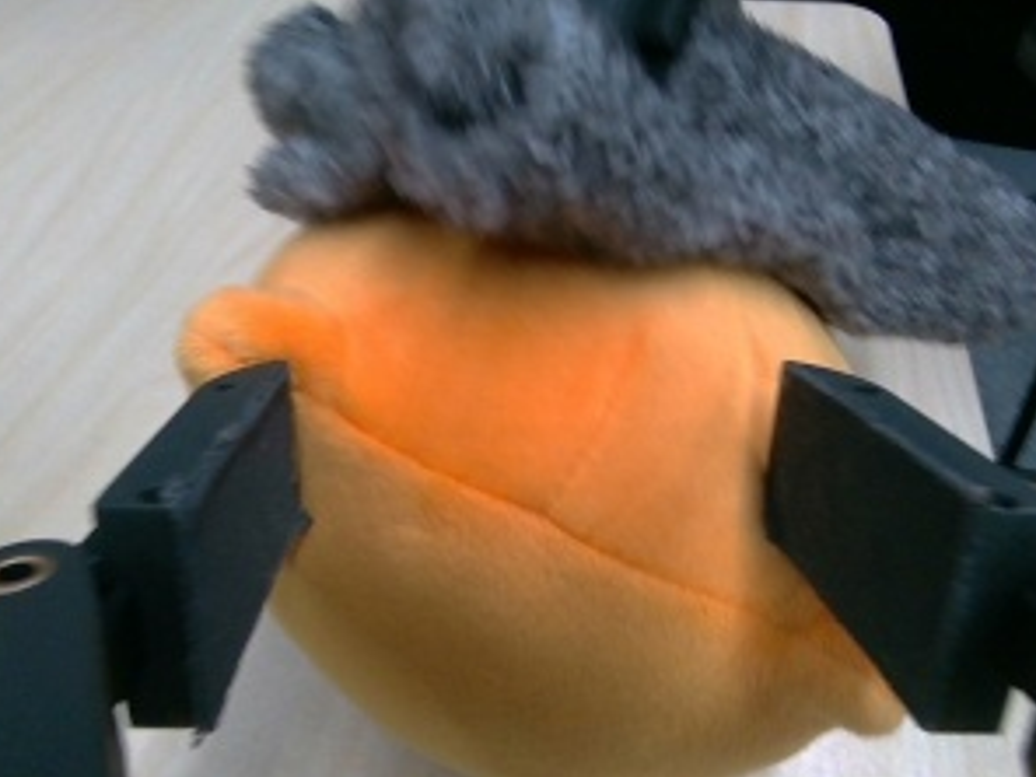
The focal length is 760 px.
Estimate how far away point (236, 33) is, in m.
0.44
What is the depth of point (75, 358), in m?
0.26
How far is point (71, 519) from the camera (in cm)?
21.4
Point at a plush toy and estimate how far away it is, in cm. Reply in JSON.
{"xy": [603, 232], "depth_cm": 10.8}
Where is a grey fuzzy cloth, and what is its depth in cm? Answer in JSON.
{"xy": [463, 103], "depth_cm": 10.5}
